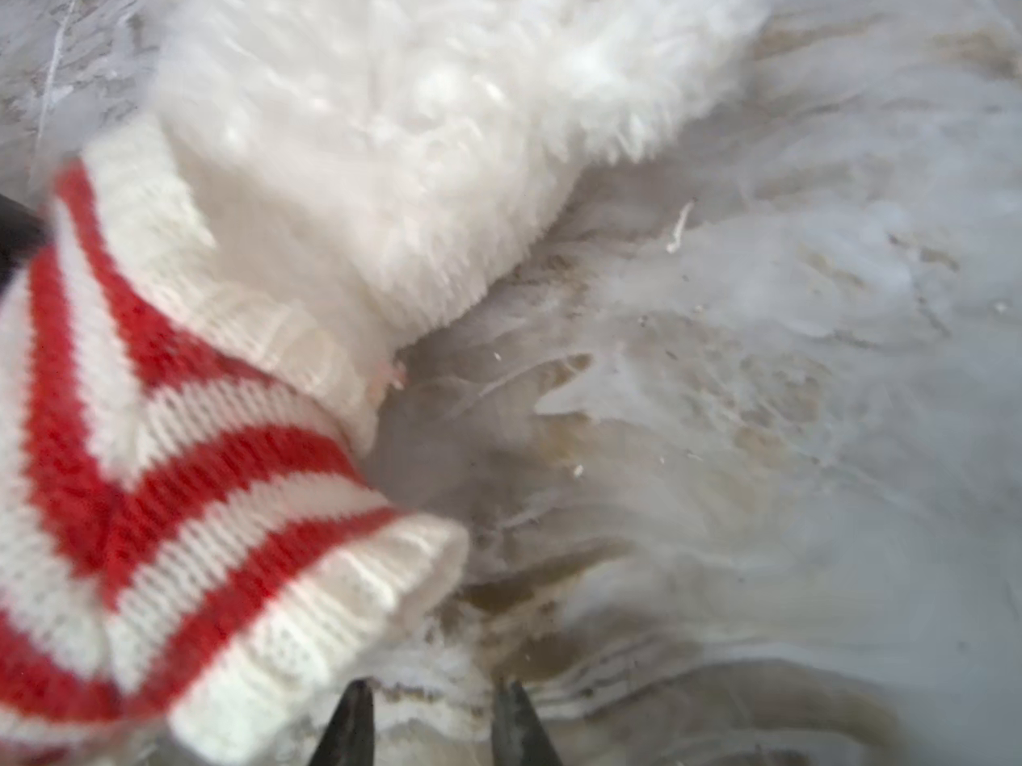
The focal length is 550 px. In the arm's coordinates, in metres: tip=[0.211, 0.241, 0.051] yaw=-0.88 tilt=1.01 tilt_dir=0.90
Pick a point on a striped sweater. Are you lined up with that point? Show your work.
Striped sweater: at (75, 546)
Going straight down, the gripper lands at: (475, 711)
Offset right in the image ~ -0.043 m
Offset up in the image ~ 0.020 m
Image right, in the arm's axes = (cos(yaw), sin(yaw)) = (cos(-0.88), sin(-0.88)) = (0.637, -0.771)
Image up, in the arm's axes = (-sin(yaw), cos(yaw)) = (0.771, 0.637)
Move = offset right * image right + offset up * image up = -0.043 * (0.637, -0.771) + 0.020 * (0.771, 0.637) = (-0.012, 0.046) m
Goal = tip + move = (0.211, 0.241) + (-0.012, 0.046) = (0.199, 0.287) m
Distance to move = sqrt((-0.012)**2 + 0.046**2) = 0.048 m
Lined up (within 0.02 m)? 0.048 >= 0.02, so no
